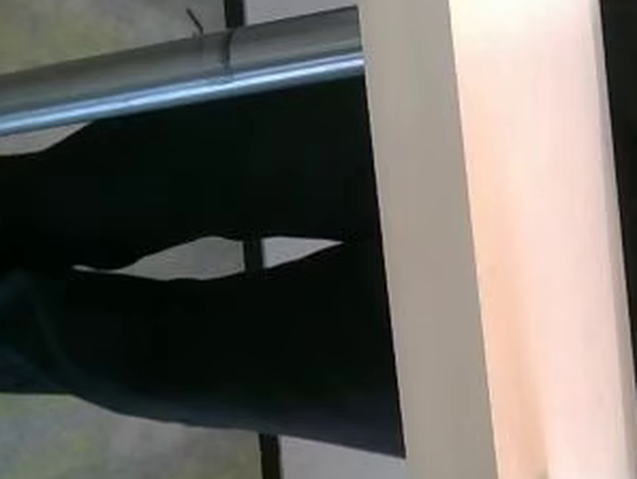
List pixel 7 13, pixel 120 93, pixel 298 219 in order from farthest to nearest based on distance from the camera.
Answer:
pixel 7 13 → pixel 298 219 → pixel 120 93

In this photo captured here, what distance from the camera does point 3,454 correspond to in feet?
3.533

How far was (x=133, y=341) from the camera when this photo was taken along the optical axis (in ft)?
2.499

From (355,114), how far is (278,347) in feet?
0.642

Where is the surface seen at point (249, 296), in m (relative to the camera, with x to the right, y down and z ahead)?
(-0.057, 0.048, 0.726)

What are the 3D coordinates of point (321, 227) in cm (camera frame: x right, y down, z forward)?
(0.4, -0.9, 72.7)

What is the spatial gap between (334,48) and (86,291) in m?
0.519

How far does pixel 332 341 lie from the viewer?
0.659m

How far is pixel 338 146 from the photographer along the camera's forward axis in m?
0.684

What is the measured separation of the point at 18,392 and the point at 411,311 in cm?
85.4

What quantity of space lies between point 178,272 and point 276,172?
2.560 feet

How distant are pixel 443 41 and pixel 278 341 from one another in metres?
0.577

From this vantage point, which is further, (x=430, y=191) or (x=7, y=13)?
(x=7, y=13)

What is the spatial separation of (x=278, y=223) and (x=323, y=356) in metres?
0.141

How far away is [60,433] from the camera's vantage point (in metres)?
1.165

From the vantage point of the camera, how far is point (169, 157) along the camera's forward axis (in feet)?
2.517

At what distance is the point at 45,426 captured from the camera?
1.145 metres

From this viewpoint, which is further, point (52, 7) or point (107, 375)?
point (52, 7)

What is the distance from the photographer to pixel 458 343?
0.122 metres

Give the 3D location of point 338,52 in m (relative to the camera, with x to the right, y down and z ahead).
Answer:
(0.009, -0.075, 0.349)

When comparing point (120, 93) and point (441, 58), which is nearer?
point (441, 58)

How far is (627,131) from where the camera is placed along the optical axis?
21.30 inches

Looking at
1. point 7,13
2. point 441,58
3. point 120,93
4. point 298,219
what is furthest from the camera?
point 7,13
